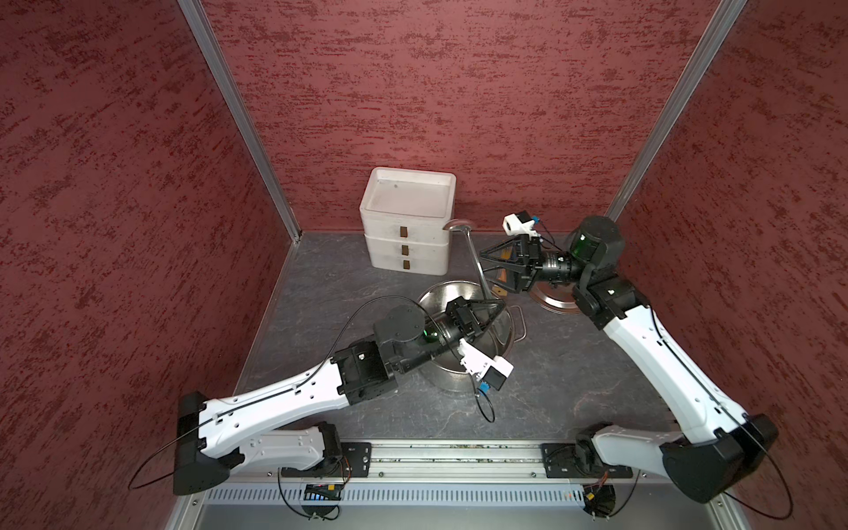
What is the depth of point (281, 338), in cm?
96.4
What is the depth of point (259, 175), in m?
1.03
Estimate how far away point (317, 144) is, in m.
0.98
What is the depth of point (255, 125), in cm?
94.0
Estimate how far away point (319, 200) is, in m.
1.16
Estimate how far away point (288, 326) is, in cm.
98.2
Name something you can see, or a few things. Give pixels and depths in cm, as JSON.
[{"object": "white three-drawer organizer", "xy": [405, 214], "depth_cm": 94.3}]
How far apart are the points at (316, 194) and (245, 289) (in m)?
0.40
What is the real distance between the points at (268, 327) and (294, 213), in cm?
43.5
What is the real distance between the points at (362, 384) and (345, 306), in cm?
60.4
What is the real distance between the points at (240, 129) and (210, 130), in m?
0.13
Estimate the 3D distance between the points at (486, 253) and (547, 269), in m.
0.11
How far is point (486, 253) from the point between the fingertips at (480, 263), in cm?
3.7
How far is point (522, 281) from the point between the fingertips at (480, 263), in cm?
8.0
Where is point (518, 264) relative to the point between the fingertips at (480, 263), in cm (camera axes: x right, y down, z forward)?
5.3, 0.2, -6.0
